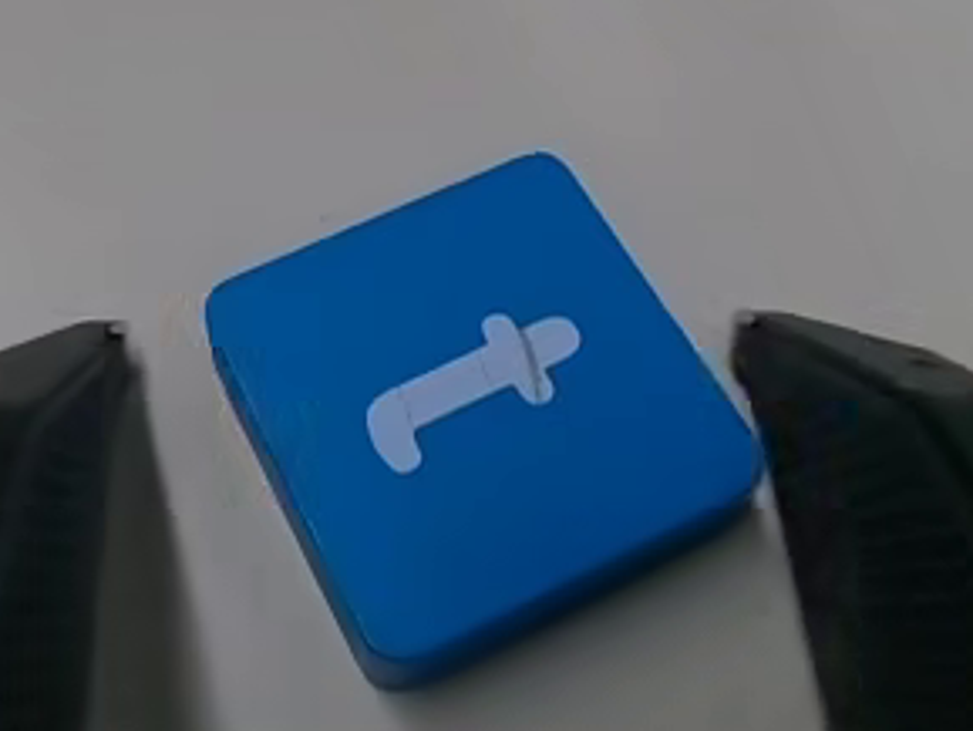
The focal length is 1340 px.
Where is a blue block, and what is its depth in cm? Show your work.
Position in the image: (479, 405)
Edge pixels: (280, 504), (671, 314)
Size in pixels = √((671 − 280)² + (504 − 314)²) = 435 px
Physical size ≈ 3.3 cm
Depth = focal length × physical size / size in pixels = 1340 × 3.3 / 435 = 10.2 cm
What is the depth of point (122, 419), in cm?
11.1
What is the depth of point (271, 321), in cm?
10.3
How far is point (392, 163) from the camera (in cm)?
12.5
